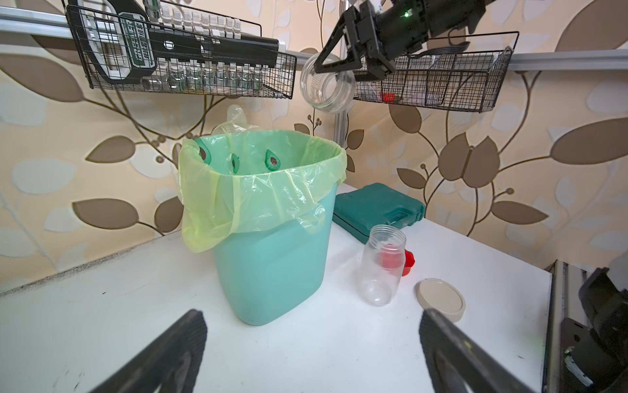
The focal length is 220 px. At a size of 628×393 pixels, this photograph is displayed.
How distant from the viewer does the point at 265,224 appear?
0.253 m

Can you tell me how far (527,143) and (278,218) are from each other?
2.129 ft

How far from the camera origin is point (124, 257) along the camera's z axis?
1.608ft

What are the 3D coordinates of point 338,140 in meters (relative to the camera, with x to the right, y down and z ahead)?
(0.108, -0.218, 0.935)

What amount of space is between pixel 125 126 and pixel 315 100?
41.6 centimetres

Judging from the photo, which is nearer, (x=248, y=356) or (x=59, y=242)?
(x=248, y=356)

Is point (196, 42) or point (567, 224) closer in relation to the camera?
point (196, 42)

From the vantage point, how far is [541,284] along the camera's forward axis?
1.556ft

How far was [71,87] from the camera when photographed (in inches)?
15.83

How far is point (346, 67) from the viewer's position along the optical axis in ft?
1.106

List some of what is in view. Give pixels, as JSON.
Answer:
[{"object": "squat clear jar", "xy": [327, 87]}]

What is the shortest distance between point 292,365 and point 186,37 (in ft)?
1.683

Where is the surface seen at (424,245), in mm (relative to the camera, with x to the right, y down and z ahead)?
(288, 121, 567)

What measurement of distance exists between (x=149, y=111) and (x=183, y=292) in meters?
0.378

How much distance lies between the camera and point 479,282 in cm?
47.1

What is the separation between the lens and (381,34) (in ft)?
1.013

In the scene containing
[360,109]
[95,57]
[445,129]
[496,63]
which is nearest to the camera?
[95,57]

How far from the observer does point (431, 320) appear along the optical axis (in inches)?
3.38
